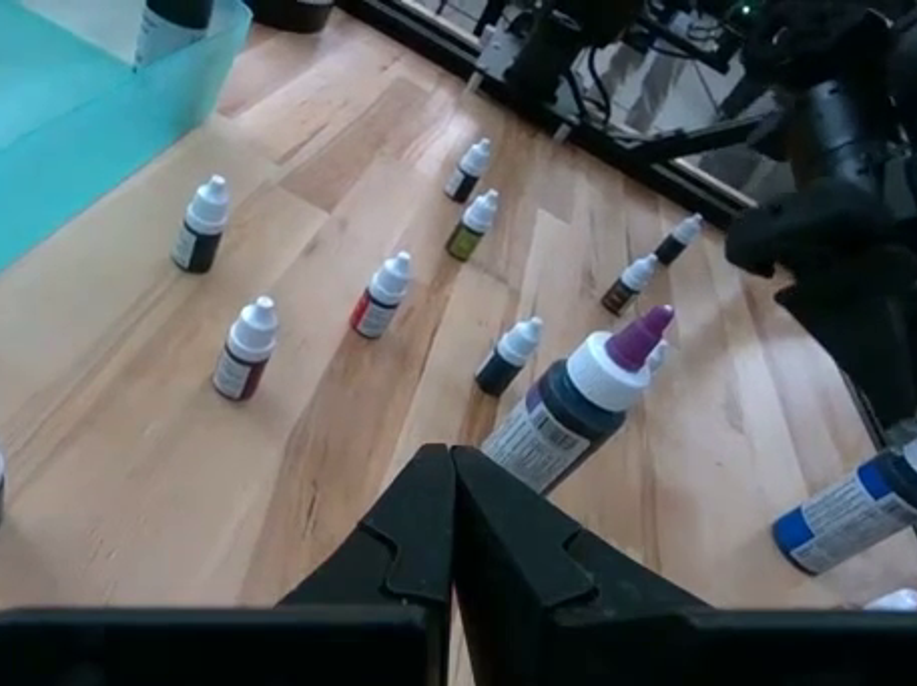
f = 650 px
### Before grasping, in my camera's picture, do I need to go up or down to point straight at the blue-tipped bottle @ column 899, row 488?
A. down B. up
A.

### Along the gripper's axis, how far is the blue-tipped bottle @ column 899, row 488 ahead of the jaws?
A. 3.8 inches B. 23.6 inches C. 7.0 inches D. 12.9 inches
C.

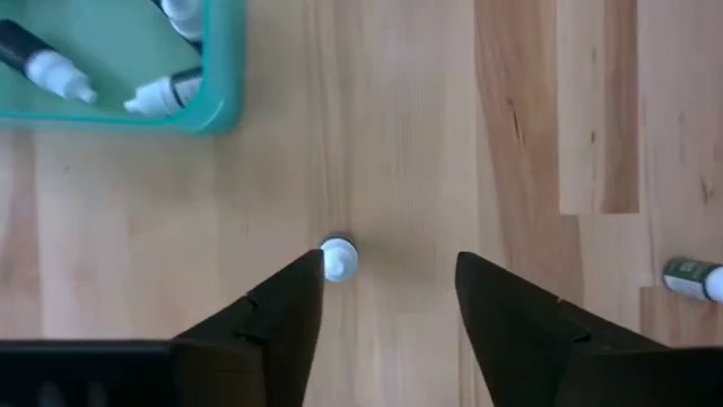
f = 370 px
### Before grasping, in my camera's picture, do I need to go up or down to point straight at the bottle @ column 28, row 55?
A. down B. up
B.

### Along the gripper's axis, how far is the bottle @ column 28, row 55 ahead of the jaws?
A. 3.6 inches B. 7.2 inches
A.

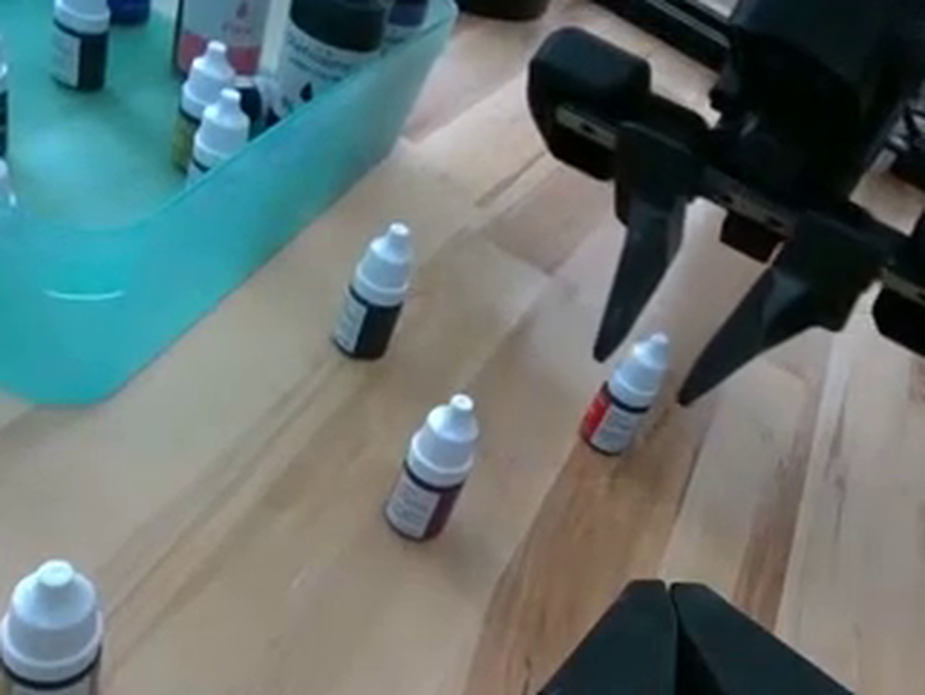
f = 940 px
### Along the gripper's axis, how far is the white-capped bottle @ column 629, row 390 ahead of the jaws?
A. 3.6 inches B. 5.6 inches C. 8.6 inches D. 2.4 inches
C.

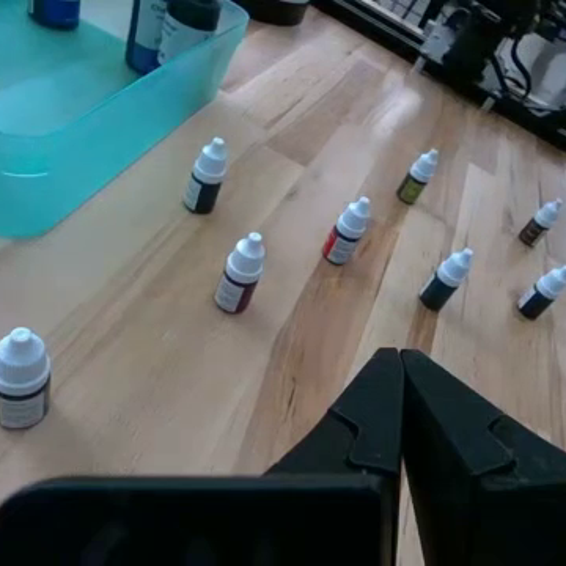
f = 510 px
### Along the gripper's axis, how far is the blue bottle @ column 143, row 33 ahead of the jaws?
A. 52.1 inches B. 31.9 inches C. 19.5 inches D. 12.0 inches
D.

